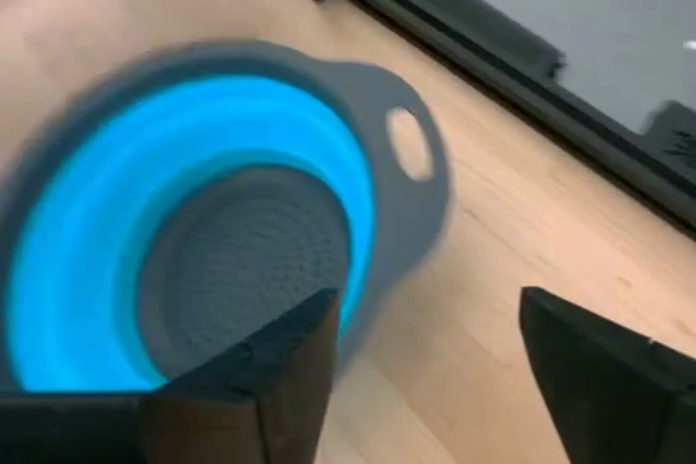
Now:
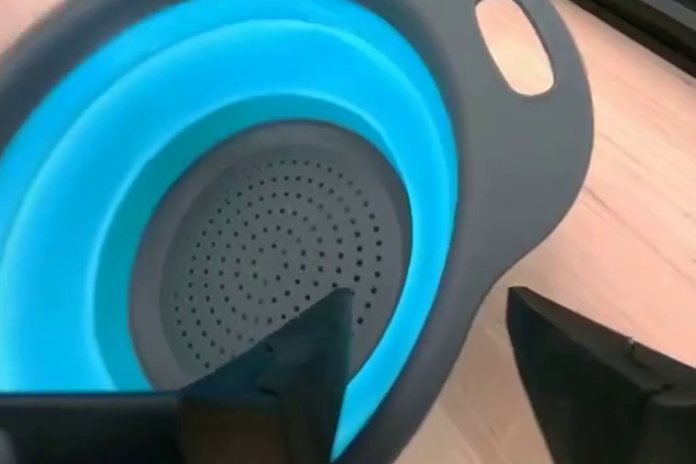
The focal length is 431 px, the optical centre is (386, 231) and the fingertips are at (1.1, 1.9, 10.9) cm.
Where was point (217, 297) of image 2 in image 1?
[208, 301]
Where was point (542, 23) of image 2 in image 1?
[422, 125]
